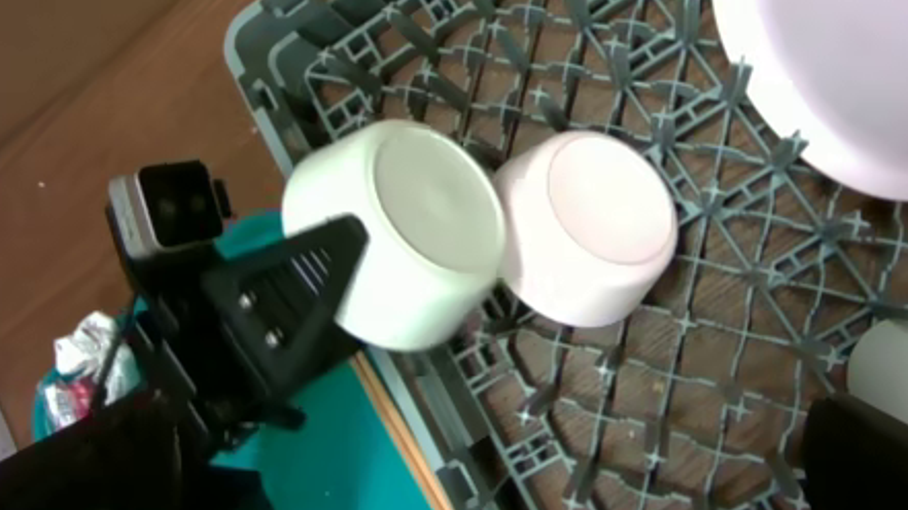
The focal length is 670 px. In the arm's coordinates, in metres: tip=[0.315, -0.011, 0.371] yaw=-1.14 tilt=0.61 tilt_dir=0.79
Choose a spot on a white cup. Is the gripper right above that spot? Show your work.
White cup: pixel (394, 175)
Where the gripper would land: (617, 316)
Offset right in the image ≈ -0.095 m
Offset up in the image ≈ 0.068 m
Image right, in the arm's axes = (cos(yaw), sin(yaw)) = (cos(-1.14), sin(-1.14)) = (0.418, -0.909)
Image up, in the arm's axes = (-sin(yaw), cos(yaw)) = (0.909, 0.418)
Move = offset right × image right + offset up × image up = -0.095 × (0.418, -0.909) + 0.068 × (0.909, 0.418) = (0.022, 0.115) m
New position = tip + move = (0.315, -0.011) + (0.022, 0.115) = (0.337, 0.104) m
Distance to move = √(0.022² + 0.115²) = 0.117 m
Lined up (within 0.02 m)? 0.117 ≥ 0.02, so no
